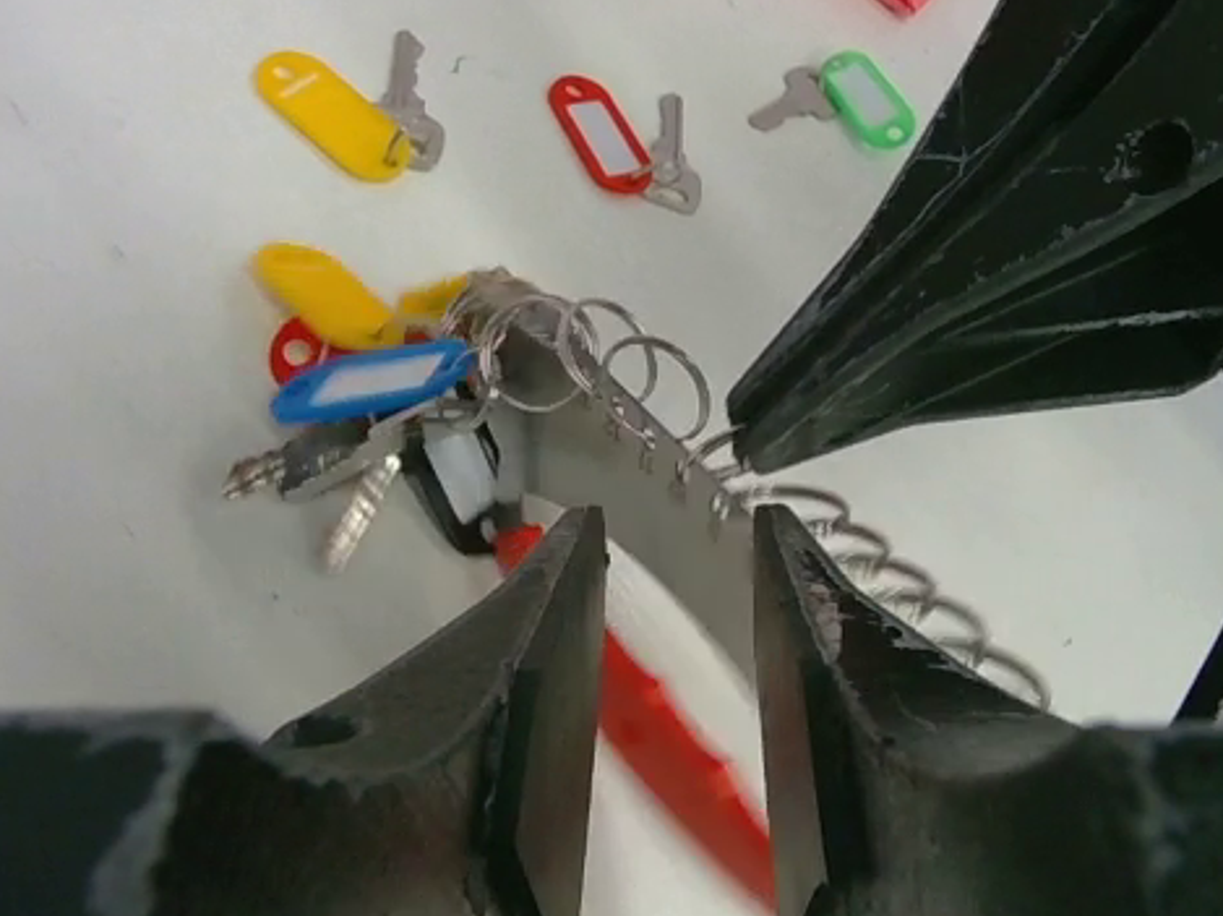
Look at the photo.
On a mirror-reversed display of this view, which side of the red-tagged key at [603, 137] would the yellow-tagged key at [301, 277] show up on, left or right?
right
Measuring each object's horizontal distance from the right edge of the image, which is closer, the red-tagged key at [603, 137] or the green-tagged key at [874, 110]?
the green-tagged key
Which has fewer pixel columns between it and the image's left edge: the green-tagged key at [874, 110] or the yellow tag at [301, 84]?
the yellow tag
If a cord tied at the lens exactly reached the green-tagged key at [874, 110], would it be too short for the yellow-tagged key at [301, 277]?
no
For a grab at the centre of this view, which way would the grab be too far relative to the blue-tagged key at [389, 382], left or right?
right
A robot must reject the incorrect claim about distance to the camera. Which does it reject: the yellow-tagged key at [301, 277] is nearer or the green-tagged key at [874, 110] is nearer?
the green-tagged key is nearer
